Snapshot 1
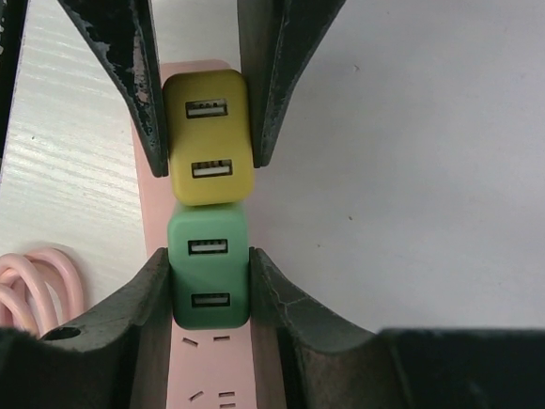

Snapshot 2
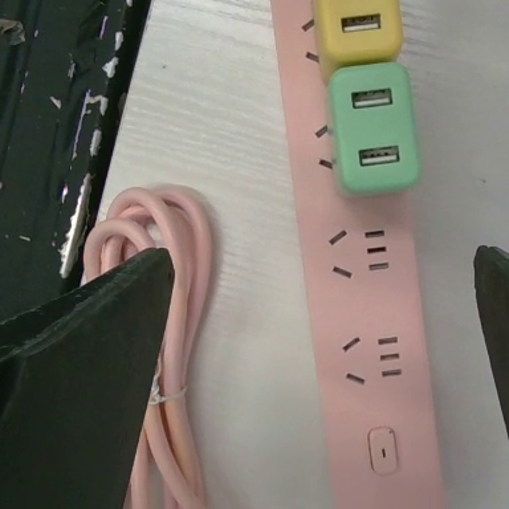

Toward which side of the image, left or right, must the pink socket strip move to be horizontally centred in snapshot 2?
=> left
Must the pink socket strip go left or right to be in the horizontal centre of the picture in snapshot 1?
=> right
